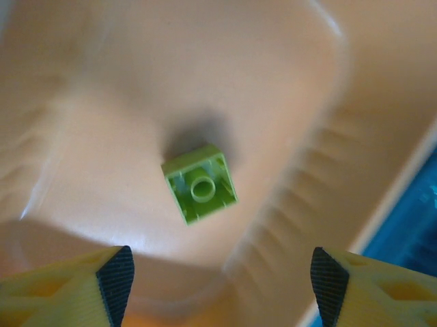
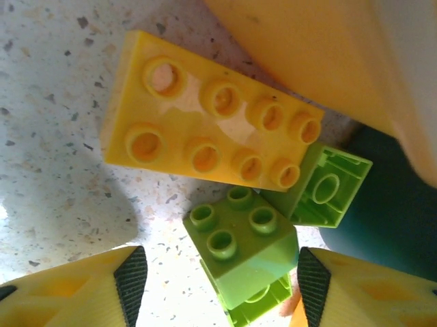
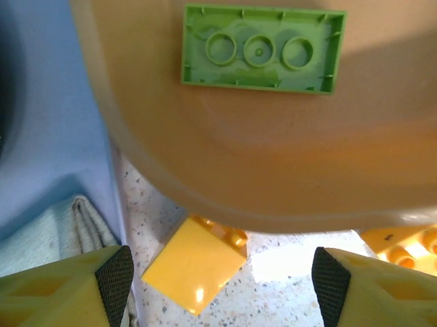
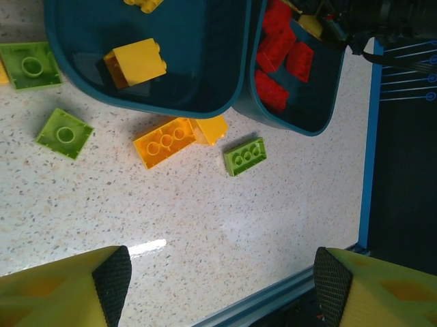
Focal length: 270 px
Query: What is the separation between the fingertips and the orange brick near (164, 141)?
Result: 19.0 cm.
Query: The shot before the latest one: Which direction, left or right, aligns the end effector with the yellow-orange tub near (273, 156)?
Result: Right.
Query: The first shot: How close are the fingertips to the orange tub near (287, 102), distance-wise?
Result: 11.0 cm.
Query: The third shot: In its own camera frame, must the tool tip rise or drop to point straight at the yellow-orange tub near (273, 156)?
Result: Up.
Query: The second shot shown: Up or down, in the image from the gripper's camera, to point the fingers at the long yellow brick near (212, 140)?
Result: Up.
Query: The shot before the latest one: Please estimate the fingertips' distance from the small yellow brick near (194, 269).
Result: 2.7 cm.
